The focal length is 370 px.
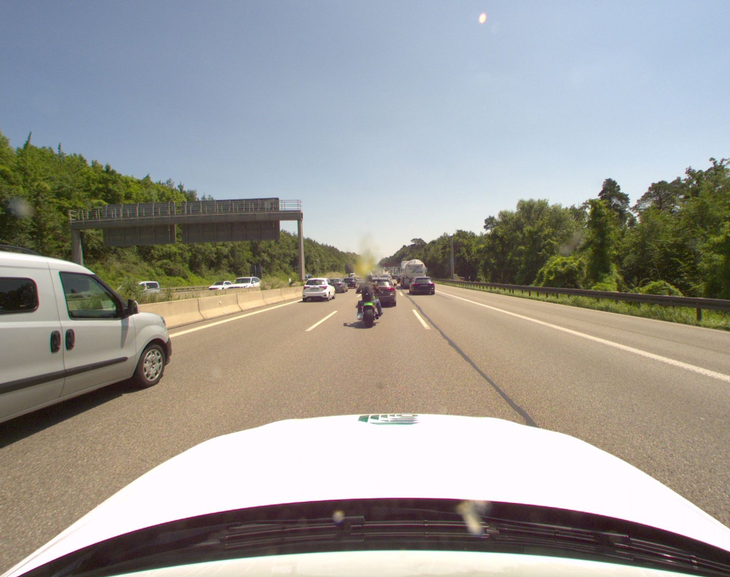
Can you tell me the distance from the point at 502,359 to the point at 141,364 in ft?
18.6

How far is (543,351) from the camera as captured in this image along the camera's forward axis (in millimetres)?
7035

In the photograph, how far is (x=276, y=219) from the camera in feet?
113

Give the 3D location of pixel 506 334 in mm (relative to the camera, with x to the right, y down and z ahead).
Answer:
(3613, 1158, 9235)

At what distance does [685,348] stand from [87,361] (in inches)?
386

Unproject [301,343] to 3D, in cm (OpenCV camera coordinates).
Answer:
(-147, 125, 872)

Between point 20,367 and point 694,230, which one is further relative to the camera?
point 694,230

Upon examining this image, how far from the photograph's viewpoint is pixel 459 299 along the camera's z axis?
22.5 metres

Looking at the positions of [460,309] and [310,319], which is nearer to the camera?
[310,319]

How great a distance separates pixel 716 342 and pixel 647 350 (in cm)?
200

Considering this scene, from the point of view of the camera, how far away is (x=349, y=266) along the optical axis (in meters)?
80.0

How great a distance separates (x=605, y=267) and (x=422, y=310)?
27.4 m

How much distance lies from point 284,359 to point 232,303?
35.3ft

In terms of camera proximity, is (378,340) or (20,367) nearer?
(20,367)

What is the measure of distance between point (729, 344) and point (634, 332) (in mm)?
1862

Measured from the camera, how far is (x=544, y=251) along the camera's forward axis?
145 ft

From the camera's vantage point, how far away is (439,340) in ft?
28.1

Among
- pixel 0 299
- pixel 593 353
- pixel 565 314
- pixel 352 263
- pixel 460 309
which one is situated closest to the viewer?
pixel 0 299

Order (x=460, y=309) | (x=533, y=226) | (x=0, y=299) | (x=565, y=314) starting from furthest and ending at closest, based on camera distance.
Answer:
(x=533, y=226), (x=460, y=309), (x=565, y=314), (x=0, y=299)

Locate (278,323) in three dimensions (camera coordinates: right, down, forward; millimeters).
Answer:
(-2868, 1154, 12538)

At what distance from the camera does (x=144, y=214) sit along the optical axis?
119 ft

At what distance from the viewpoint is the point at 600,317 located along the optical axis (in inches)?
477

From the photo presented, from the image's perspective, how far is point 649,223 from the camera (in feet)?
120
